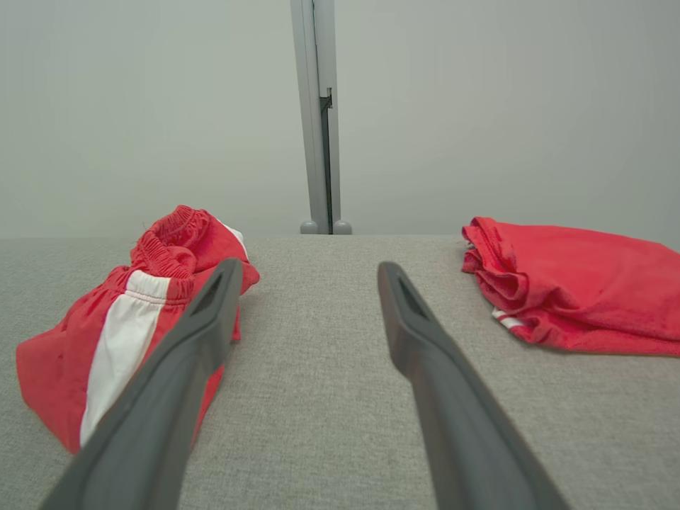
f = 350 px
What's the camera depth reading for the point at 111,310? Tell me briefly.
Looks like 7.1in.
Say which is more distant from the camera: the point at 134,390 or the point at 314,48. Answer in a sentence.
The point at 314,48 is deeper.
Point to a folded red garment.
598,293
